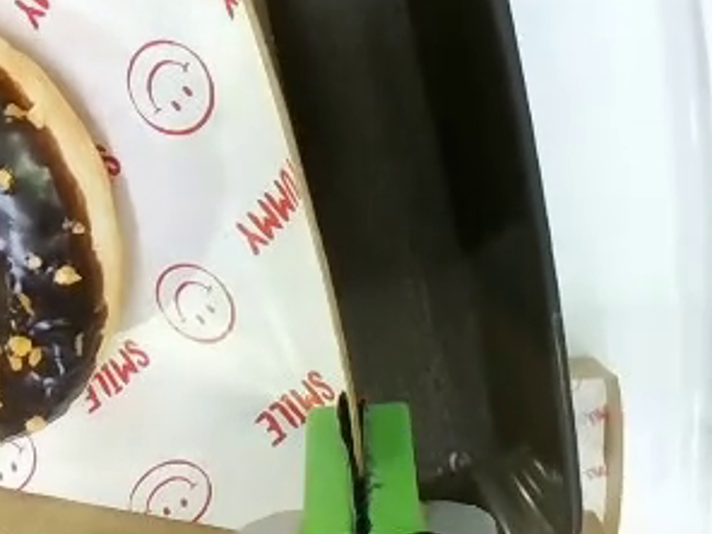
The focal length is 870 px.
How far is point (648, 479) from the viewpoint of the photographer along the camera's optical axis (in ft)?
1.640

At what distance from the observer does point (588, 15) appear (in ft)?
1.219

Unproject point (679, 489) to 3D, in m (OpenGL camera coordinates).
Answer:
(0.203, -0.139, -0.509)

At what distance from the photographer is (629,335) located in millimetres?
458

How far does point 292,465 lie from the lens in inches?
7.13

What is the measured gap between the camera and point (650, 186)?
0.417 meters

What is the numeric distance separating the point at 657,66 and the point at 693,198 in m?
0.075

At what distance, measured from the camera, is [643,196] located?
41.9cm

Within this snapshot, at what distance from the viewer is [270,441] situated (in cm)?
18.0

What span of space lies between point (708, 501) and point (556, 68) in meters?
0.310

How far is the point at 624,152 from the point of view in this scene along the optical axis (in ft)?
1.333

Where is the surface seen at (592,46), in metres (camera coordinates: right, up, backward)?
(0.109, 0.098, -0.378)

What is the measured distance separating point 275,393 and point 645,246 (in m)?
0.309

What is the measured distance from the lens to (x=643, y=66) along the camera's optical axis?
1.270 ft

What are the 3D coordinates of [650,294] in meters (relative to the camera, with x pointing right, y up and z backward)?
(0.157, -0.016, -0.447)
